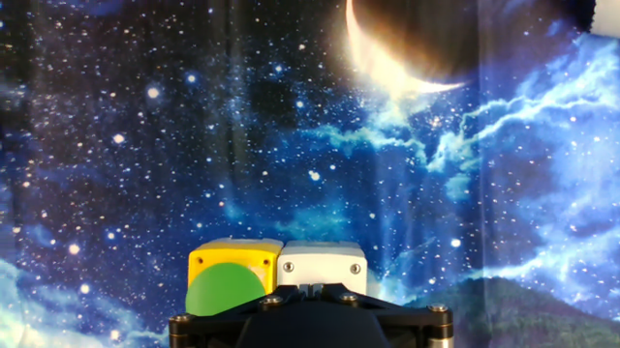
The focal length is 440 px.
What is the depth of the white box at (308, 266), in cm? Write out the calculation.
Physical size ≈ 7.0 cm
Endpoints: (277, 266), (367, 268)
Size in pixels = √((367 - 277)² + (268 - 266)²) = 90 px
Depth = focal length × physical size / size in pixels = 440 × 7.0 / 90 = 34.2 cm
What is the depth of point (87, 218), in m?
0.414
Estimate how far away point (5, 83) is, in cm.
41.2
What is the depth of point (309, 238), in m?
0.409
